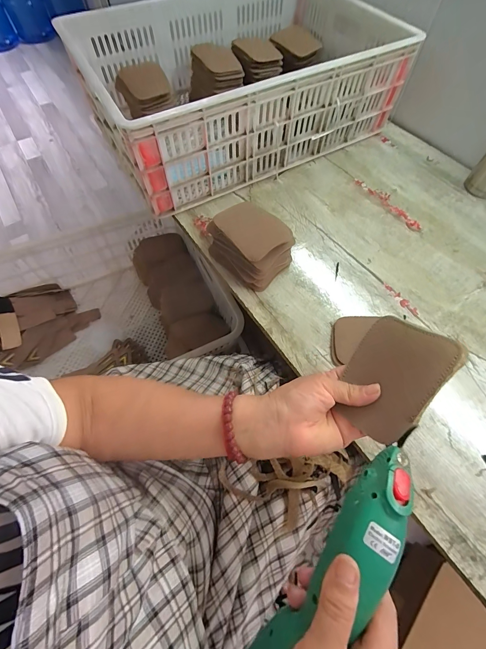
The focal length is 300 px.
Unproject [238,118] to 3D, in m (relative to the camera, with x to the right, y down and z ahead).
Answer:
(-0.008, -0.349, 0.469)

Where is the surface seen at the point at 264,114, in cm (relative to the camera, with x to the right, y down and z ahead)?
(3.7, -37.4, 49.0)

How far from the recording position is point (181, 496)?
347 mm

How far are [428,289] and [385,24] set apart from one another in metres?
0.633

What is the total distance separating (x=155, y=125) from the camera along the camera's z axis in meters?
0.402

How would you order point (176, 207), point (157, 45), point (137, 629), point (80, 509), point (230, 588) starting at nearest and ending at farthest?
point (80, 509) → point (137, 629) → point (230, 588) → point (176, 207) → point (157, 45)

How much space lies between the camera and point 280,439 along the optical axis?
0.288 m

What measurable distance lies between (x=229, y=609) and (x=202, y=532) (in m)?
0.086

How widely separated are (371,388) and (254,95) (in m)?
0.465

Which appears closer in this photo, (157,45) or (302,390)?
(302,390)

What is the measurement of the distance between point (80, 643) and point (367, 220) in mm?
633

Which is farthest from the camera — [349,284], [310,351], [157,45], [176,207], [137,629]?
[157,45]

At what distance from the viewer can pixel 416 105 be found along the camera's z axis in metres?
0.842

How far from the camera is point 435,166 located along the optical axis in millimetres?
648

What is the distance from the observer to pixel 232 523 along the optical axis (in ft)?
1.194

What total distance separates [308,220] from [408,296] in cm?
22.9

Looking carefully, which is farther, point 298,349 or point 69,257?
point 69,257

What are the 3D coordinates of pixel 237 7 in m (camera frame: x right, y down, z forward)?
(-0.016, -0.786, 0.660)

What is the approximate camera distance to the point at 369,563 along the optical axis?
227mm

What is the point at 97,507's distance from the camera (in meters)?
0.205

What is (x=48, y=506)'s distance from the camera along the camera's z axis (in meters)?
0.167

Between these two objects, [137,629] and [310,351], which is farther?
[310,351]

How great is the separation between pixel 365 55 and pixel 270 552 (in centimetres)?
78.2
